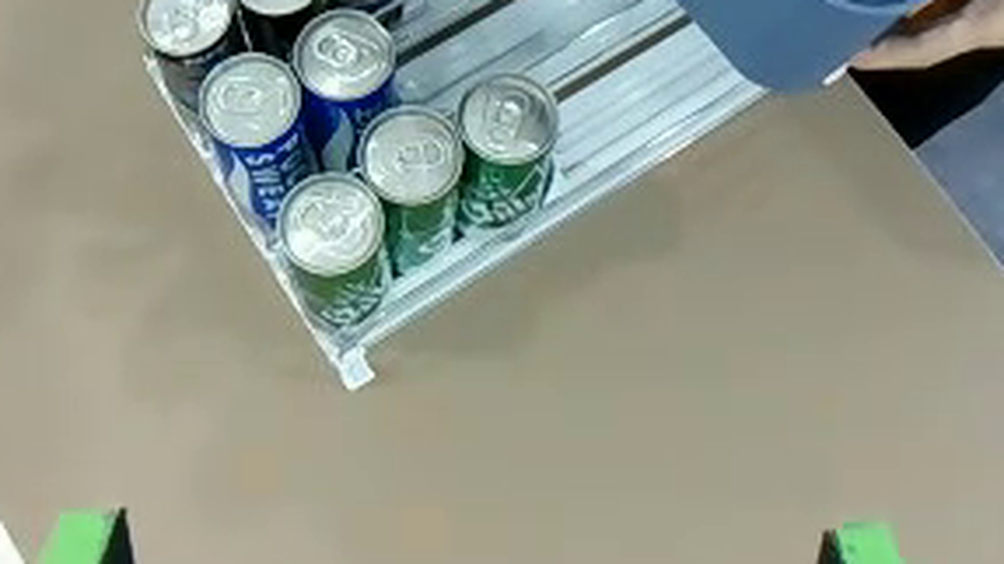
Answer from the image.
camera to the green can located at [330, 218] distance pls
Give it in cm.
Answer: 60.7 cm
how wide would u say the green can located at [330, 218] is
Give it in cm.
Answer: 4.7 cm
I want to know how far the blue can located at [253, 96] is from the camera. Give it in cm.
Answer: 62.7 cm
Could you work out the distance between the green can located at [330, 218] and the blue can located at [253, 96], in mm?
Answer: 76 mm
